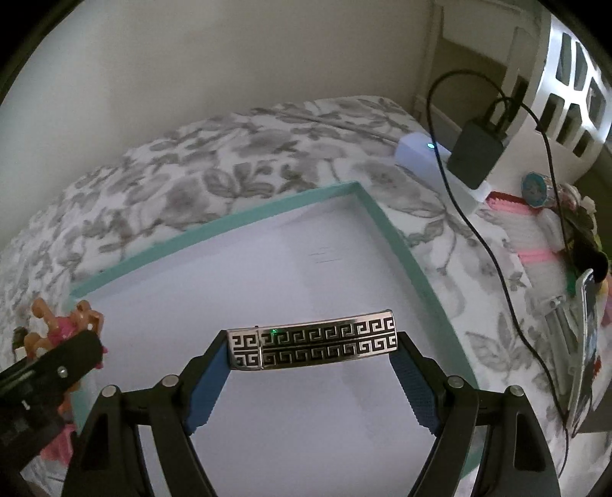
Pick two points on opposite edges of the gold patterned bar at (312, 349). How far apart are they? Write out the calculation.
Actual size ≈ 1.9 cm
Endpoints: (309, 322), (315, 365)
Size in pixels = √((315 − 309)² + (365 − 322)²) = 43 px
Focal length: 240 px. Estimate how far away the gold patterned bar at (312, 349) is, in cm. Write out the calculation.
Distance = focal length × actual size ÷ size in pixels = 240 × 1.9 ÷ 43 = 10.6 cm
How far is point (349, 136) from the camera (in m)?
0.26
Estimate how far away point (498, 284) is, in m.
0.17
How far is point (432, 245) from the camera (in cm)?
18.8
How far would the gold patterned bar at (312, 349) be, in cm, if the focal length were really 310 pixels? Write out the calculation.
Distance = focal length × actual size ÷ size in pixels = 310 × 1.9 ÷ 43 = 13.7 cm
